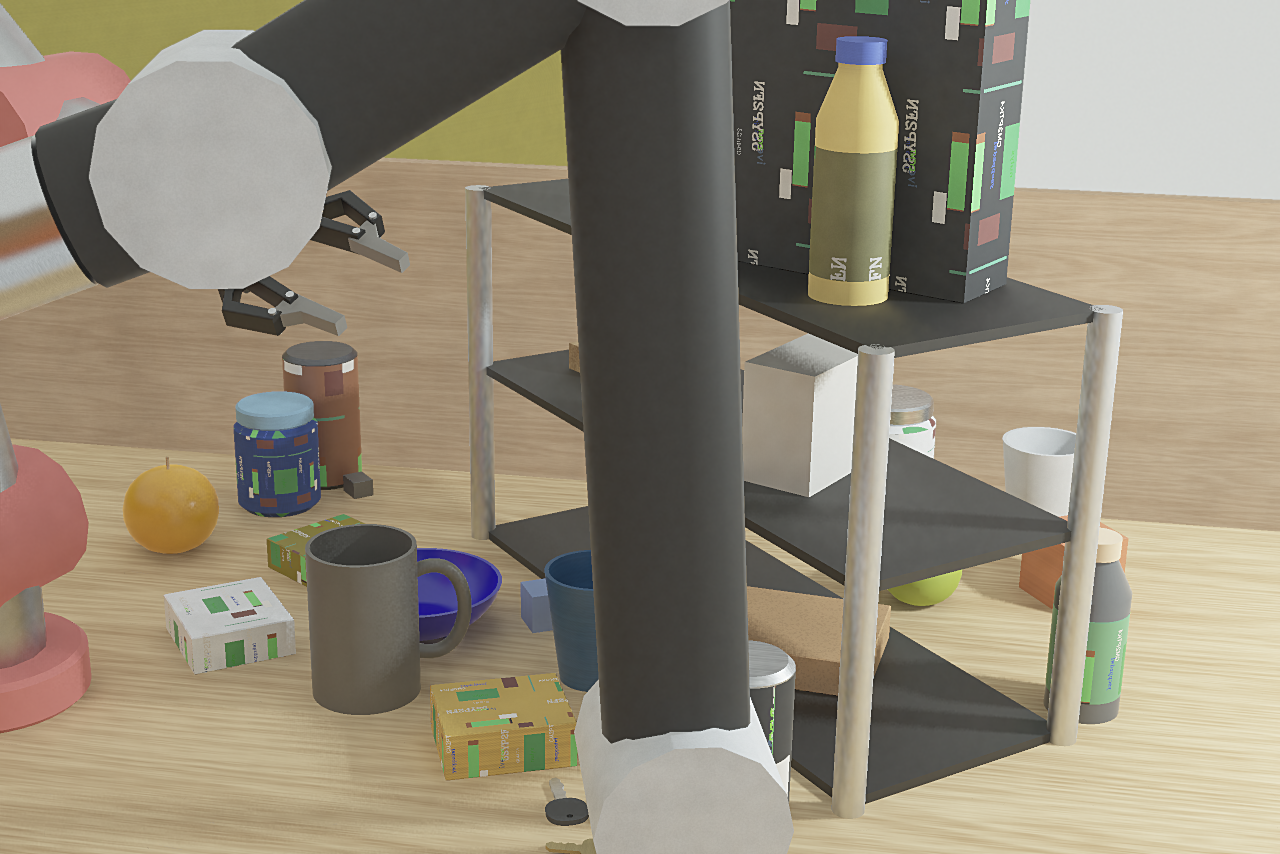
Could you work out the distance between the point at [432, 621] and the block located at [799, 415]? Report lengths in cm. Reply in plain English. Approximately 31.0 cm.
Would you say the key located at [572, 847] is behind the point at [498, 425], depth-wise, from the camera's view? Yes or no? No.
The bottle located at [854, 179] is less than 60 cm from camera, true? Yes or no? No.
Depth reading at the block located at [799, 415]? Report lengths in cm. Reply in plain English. 116.5 cm.
